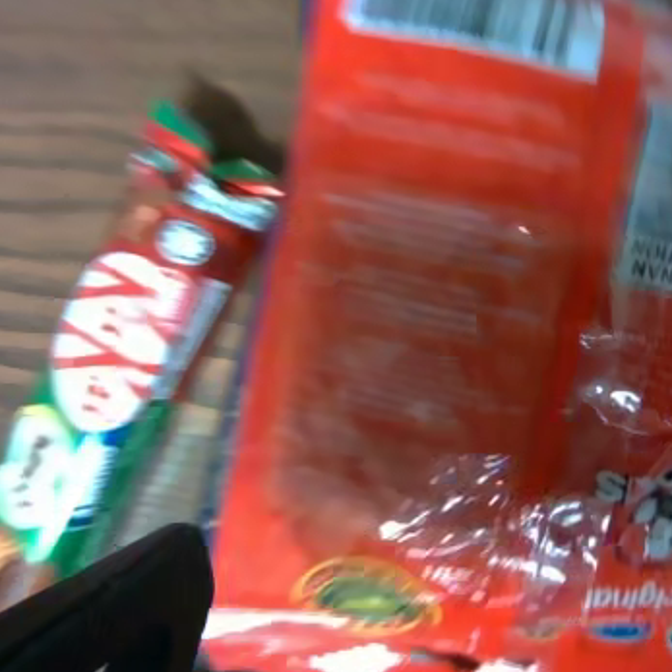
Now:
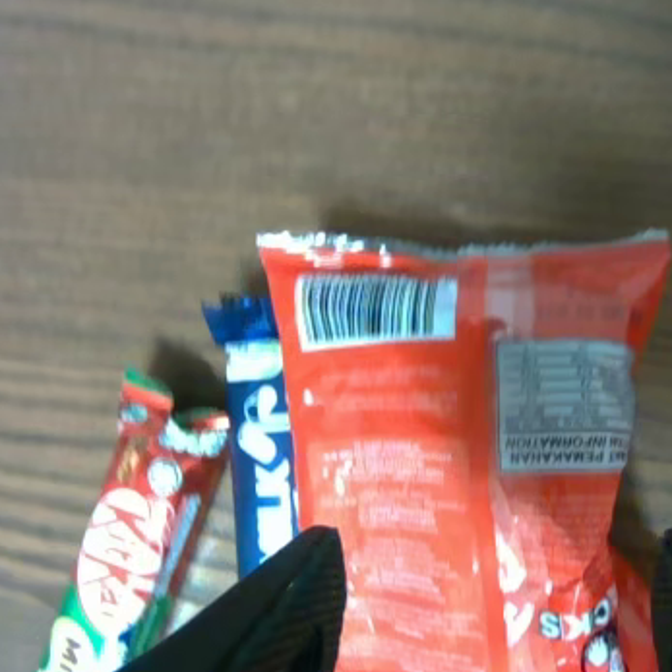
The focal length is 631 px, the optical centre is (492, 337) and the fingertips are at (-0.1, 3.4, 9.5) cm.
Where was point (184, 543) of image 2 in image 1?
[203, 335]
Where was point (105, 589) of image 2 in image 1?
[92, 379]
